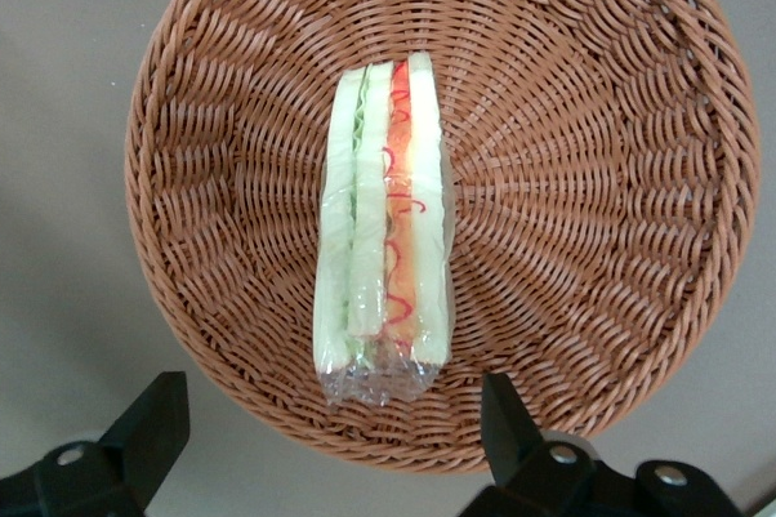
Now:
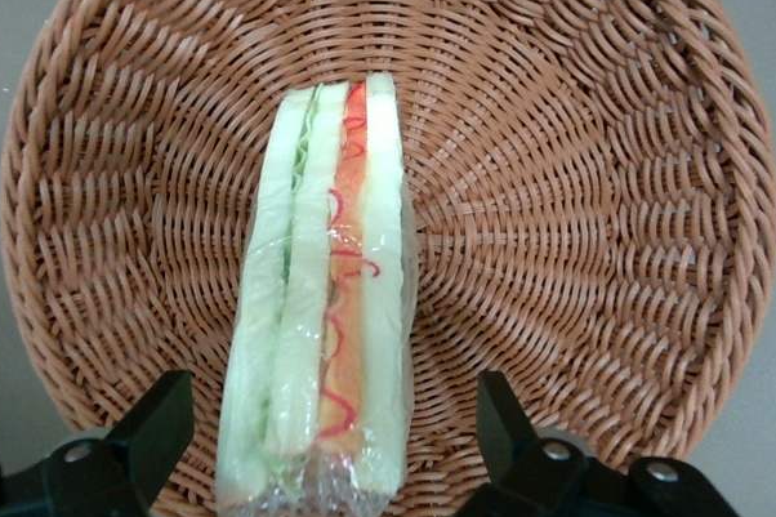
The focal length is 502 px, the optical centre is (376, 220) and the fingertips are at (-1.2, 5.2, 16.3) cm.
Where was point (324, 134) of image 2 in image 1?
[376, 105]
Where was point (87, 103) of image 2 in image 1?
[186, 90]
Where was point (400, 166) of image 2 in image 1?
[438, 127]
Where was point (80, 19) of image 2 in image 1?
[183, 24]
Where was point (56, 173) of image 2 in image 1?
[165, 147]
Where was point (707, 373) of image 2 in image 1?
[701, 290]
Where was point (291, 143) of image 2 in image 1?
[350, 114]
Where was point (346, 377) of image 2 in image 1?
[404, 283]
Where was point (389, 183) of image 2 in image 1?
[430, 141]
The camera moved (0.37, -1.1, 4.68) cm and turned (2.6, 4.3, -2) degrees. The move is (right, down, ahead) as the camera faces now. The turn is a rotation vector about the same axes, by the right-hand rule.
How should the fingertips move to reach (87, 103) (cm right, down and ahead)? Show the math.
Same point in image 1: (186, 90)
Lens distortion: small
Without the rotation = (186, 90) rotated by (-2.6, -4.3, 2) degrees = (148, 103)
Disparity in x = 148 − 87 = 61 px
Pixels from centre = 148 − 376 = -228 px
Depth = (focal length × move right − pixels from centre × move ahead) / disparity = (502 × 0.37 − (-228) × 4.68) / 61 = (185.74 − (-1067.04)) / 61 = 1252.78 / 61 = 20.5 cm
Right of the camera = (x − centre x) × depth / focal length = (87 − 376) × 20.5 / 502 = -11.8 cm
Down from the camera = (y − centre y) × depth / focal length = (103 − 220) × 20.5 / 502 = -4.8 cm
From the fingertips = (right, down, depth) − fingertips = (-11.8, -4.8, 20.5) − (-1.2, 5.2, 16.3) = (-10.6, -10.0, 4.2) cm
Would closing now pinch that exact spot? no
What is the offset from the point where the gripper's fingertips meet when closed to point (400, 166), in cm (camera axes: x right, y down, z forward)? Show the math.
Same point in image 1: (438, 127)
Lens distortion: small
Without the rotation = (438, 127) rotated by (-2.6, -4.3, 2) degrees = (402, 152)
Disparity in y = 152 − 166 = -14 px
Pixels from centre = 152 − 220 = -68 px
Depth = (focal length × move down − pixels from centre × move ahead) / disparity = (502 × (-1.1) − (-68) × 4.68) / (-14) = (-552.2 − (-318.24)) / (-14) = -233.96 / (-14) = 16.7 cm
Right of the camera = (x − centre x) × depth / focal length = (400 − 376) × 16.7 / 502 = 0.8 cm
Down from the camera = (y − centre y) × depth / focal length = (166 − 220) × 16.7 / 502 = -1.8 cm
From the fingertips = (right, down, depth) − fingertips = (0.8, -1.8, 16.7) − (-1.2, 5.2, 16.3) = (2.0, -7.0, 0.4) cm
Would closing now pinch that exact spot? no
